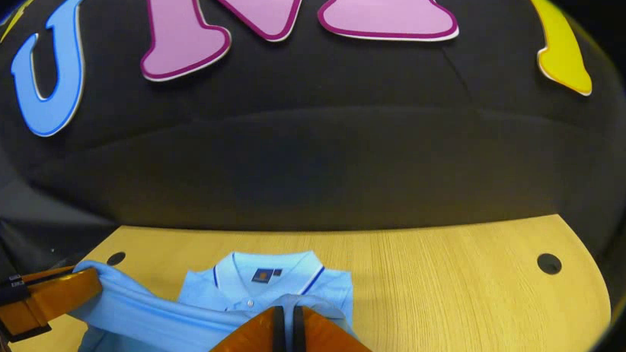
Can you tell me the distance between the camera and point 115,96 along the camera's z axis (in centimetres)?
25.4

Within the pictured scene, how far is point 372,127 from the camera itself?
0.275 m

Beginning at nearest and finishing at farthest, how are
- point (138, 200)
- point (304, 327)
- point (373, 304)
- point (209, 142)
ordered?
point (304, 327)
point (373, 304)
point (209, 142)
point (138, 200)

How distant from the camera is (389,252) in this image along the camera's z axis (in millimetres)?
346

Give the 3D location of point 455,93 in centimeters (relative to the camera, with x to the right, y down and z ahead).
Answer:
(16.7, -11.2, 23.4)

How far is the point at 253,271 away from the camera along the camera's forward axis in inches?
13.63

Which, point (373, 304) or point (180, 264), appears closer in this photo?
point (373, 304)

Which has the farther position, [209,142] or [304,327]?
[209,142]

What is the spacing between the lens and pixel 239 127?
289 millimetres

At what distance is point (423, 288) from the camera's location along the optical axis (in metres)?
0.263

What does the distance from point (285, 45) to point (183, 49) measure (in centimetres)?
11.8

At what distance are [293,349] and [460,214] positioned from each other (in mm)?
360

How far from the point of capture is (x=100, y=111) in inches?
10.53

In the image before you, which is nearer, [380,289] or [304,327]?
[304,327]

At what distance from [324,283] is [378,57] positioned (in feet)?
1.065

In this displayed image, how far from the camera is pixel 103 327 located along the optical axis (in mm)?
110

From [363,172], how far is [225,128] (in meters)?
0.189

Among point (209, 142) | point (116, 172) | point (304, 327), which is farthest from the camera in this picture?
point (116, 172)

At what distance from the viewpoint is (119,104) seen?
0.263 metres

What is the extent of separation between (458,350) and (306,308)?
207 millimetres

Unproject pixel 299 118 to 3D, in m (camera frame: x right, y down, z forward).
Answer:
(-0.014, -0.077, 0.276)

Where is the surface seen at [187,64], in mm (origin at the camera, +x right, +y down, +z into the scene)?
(-140, -154, 231)

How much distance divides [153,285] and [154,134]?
289mm
